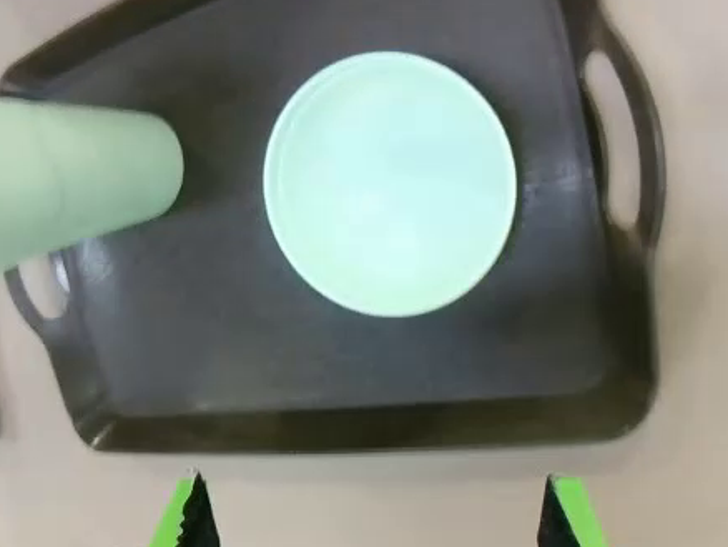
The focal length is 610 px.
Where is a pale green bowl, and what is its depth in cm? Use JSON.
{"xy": [388, 182], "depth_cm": 29.2}
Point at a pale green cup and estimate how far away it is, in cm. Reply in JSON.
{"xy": [32, 193], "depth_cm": 22.9}
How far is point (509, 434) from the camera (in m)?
0.304
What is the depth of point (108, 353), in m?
0.408
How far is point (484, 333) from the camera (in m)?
0.317
